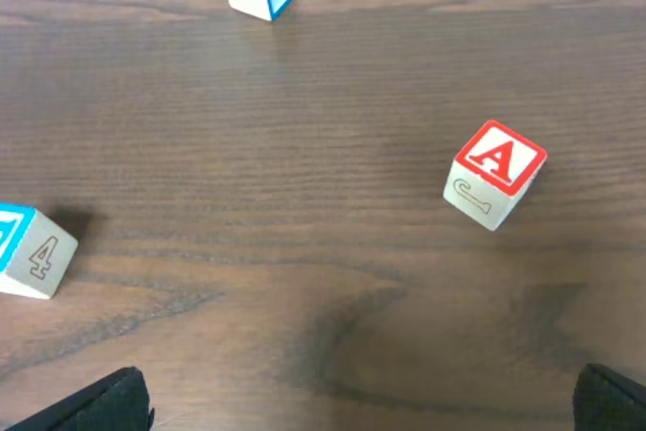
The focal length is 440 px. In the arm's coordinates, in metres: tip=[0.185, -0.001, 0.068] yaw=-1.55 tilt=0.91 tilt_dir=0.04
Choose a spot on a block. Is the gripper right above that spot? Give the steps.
Block: pixel (8, 249)
Going straight down, the gripper lands at: (358, 430)
Error right in the image ≈ -0.136 m
Error up in the image ≈ 0.061 m
Image right, in the arm's axes = (cos(yaw), sin(yaw)) = (cos(-1.55), sin(-1.55)) = (0.021, -1.000)
Image up, in the arm's axes = (-sin(yaw), cos(yaw)) = (1.000, 0.021)
Move = error right * image right + error up * image up = -0.136 * (0.021, -1.000) + 0.061 * (1.000, 0.021) = (0.058, 0.137) m
New position = tip + move = (0.185, -0.001) + (0.058, 0.137) = (0.243, 0.136) m
Length of the move = sqrt(0.058^2 + 0.137^2) = 0.149 m
Lined up (within 0.02 m)? 0.149 >= 0.02, so no
